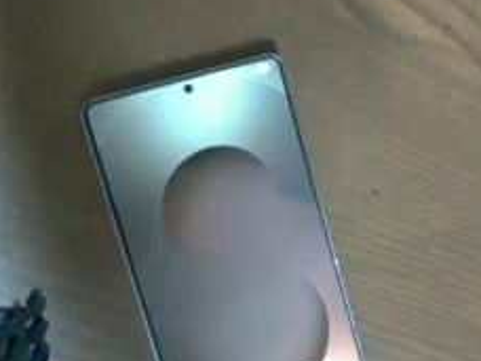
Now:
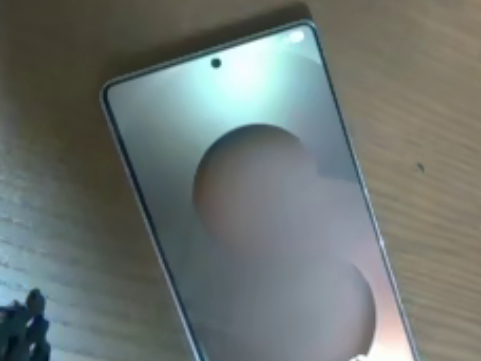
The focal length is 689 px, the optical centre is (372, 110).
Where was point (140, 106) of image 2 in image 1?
[117, 125]
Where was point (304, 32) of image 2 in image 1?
[270, 64]
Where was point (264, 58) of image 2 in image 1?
[232, 86]
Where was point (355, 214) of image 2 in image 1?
[312, 233]
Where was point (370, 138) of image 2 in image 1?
[328, 164]
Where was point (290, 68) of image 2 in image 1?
[255, 96]
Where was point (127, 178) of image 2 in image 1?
[101, 192]
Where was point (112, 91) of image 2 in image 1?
[92, 110]
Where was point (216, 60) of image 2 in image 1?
[188, 86]
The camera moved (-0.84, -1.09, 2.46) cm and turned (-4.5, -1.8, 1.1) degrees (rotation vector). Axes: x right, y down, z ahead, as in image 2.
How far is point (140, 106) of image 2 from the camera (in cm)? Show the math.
Match in image 1: (117, 125)
Lens distortion: small
Corrected for the turn = (117, 125) rotated by (4.5, 1.8, -1.1) degrees = (141, 76)
Shift in y = 76 - 106 = -30 px
Pixels from centre = 76 - 110 = -34 px
Depth = (focal length × move down - pixels from centre × move ahead) / shift = (689 × (-1.09) - (-34) × 2.46) / (-30) = (-751.01 - (-83.64)) / (-30) = -667.37 / (-30) = 22.2 cm
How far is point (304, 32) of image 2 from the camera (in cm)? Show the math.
Match in image 1: (270, 64)
Lens distortion: small
Corrected for the turn = (270, 64) rotated by (4.5, 1.8, -1.1) degrees = (290, 11)
Shift in y = 11 - 32 = -21 px
Pixels from centre = 11 - 110 = -99 px
Depth = (focal length × move down - pixels from centre × move ahead) / shift = (689 × (-1.09) - (-99) × 2.46) / (-21) = (-751.01 - (-243.54)) / (-21) = -507.47 / (-21) = 24.2 cm
